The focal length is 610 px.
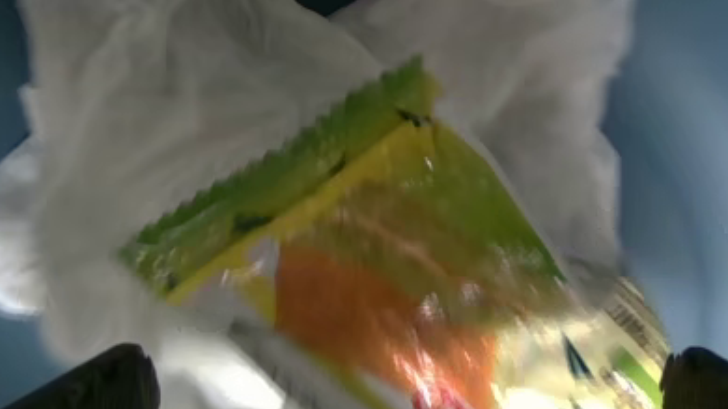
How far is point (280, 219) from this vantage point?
0.093m

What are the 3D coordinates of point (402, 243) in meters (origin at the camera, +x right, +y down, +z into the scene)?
(0.006, 0.006, 0.096)

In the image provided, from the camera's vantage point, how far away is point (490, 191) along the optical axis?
3.77 inches

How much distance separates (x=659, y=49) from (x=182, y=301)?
0.096 metres

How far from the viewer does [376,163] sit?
9.2 cm

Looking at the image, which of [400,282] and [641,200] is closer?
[400,282]

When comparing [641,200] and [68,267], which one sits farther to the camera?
[641,200]

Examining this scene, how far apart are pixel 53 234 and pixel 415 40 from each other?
0.216 ft

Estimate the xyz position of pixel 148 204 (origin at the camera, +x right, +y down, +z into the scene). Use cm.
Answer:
(-3.3, 0.0, 9.6)

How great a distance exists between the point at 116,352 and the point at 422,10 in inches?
2.89

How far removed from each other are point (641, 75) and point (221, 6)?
79 millimetres

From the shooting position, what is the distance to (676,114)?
0.377 ft

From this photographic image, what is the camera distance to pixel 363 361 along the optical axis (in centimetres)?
9.9

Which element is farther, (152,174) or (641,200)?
(641,200)

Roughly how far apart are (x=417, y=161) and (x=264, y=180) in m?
0.023

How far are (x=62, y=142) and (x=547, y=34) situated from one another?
80 millimetres

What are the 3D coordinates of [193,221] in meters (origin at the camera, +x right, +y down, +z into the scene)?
(-0.026, 0.002, 0.095)

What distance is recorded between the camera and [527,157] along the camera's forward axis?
0.108m

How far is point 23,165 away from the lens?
0.330 ft

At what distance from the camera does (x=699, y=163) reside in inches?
4.62

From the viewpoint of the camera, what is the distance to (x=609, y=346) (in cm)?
10.7
